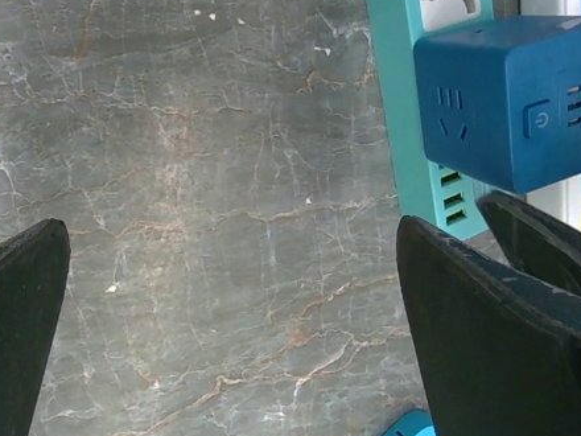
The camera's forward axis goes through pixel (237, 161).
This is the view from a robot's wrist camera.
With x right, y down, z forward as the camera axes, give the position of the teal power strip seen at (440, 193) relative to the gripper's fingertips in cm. (10.2, -0.3, 13.3)
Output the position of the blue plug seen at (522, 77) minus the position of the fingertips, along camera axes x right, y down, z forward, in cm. (10.6, -5.0, 5.9)
